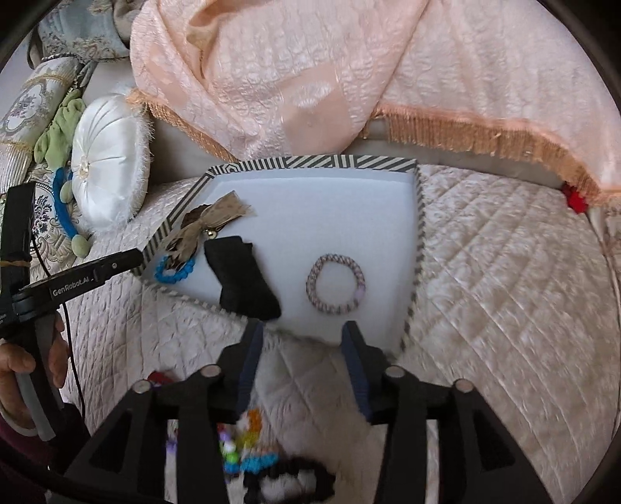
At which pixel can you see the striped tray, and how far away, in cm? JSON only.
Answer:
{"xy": [318, 163], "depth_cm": 29.9}

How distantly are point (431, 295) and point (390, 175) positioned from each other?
0.165 metres

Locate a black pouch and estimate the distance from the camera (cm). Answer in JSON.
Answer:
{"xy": [243, 279], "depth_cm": 19.5}

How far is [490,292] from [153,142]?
66.7 centimetres

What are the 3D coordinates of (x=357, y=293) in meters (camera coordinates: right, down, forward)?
(0.048, 0.024, 0.197)

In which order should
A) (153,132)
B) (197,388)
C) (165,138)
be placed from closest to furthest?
1. (197,388)
2. (153,132)
3. (165,138)

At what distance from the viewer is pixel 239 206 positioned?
11.74 inches

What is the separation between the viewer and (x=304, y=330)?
19.8 centimetres

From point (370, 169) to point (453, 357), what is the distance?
235 mm

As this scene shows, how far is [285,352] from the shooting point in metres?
0.190

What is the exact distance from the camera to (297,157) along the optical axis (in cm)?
30.4

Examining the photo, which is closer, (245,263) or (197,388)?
(197,388)

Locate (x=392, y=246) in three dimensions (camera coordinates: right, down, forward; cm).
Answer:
(9.0, -1.8, 21.9)

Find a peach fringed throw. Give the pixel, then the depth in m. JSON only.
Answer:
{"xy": [349, 78], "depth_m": 0.218}

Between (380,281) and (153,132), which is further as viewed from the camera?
(153,132)

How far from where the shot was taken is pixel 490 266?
17.6cm

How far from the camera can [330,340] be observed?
18.4 cm

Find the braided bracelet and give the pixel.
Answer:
[336,284]

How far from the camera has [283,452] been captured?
13.8cm

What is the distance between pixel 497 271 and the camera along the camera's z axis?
17.1 centimetres
